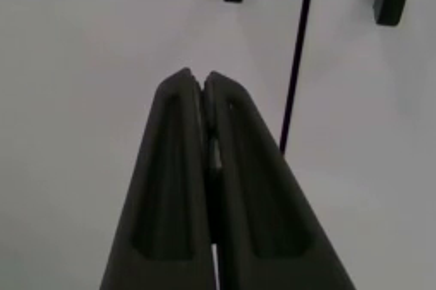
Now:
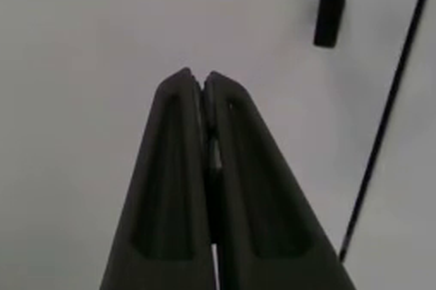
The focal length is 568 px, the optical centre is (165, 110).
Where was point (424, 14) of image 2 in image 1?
out of view
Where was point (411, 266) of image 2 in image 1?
[332, 203]
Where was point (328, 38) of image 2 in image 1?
out of view
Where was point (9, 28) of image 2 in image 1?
out of view
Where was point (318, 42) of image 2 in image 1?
out of view
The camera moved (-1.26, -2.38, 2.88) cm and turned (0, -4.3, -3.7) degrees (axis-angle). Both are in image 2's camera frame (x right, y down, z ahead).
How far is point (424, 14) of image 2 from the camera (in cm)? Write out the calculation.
Same point in image 1: out of view, so can't triangulate
Estimated depth ≈ 24.8 cm
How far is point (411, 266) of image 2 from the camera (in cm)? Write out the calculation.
Same point in image 1: (332, 203)
Lens distortion: small
Corrected for the turn = (332, 203) rotated by (0, 4.3, 3.7) degrees = (373, 218)
Parallax in y = 218 - 266 = -48 px
Pixels from centre = 218 - 110 = 108 px
Depth = (focal length · move down - pixels from centre · move ahead) / parallax = (568 · (-2.38) - 108 · 2.88) / (-48) = (-1351.84 - 311.04) / (-48) = -1662.88 / (-48) = 34.6 cm
